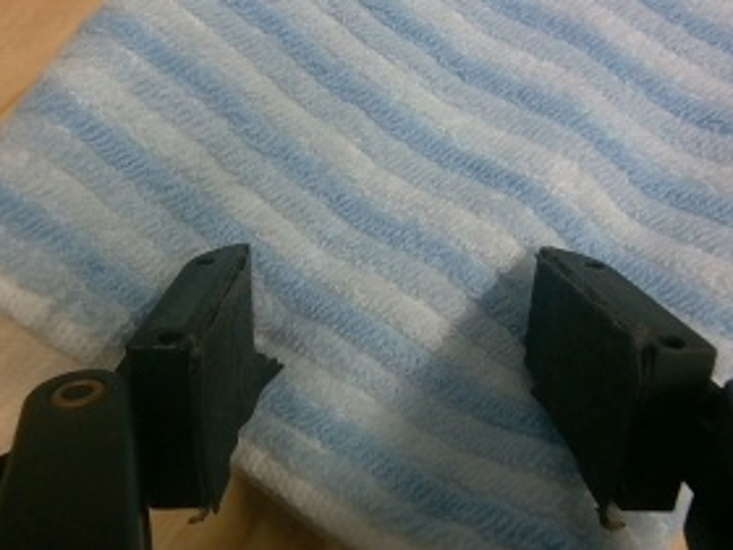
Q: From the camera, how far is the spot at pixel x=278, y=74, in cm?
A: Roughly 12.0 cm.
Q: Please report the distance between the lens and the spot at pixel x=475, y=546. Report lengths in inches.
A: 3.5 in from the camera.
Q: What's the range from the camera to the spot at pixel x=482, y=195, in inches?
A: Approximately 5.0 in.
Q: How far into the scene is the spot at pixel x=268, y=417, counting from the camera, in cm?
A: The camera is 9.3 cm from the spot at pixel x=268, y=417.
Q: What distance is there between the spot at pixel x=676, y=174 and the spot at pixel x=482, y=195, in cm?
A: Best guess: 4.8 cm.
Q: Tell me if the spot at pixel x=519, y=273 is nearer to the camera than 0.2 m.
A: Yes.
